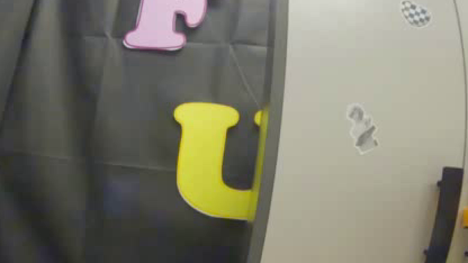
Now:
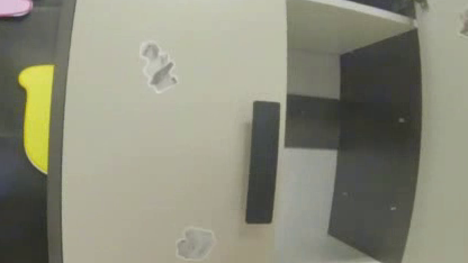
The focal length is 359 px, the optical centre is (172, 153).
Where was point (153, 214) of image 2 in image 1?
[344, 262]
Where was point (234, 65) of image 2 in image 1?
[425, 131]
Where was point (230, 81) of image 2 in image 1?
[422, 146]
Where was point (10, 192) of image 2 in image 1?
[158, 225]
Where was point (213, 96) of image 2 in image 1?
[405, 157]
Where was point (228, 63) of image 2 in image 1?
[419, 127]
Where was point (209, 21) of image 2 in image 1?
[404, 86]
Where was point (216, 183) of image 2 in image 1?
[399, 237]
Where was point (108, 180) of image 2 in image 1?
[310, 231]
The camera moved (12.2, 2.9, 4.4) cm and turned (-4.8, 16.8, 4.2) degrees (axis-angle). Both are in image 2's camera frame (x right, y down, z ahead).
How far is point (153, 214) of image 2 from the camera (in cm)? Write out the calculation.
Same point in image 1: (344, 262)
Lens distortion: too large to triangulate
Depth ~ 41.3 cm
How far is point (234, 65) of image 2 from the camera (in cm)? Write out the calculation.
Same point in image 1: (425, 131)
Lens distortion: too large to triangulate
Depth ~ 41.0 cm
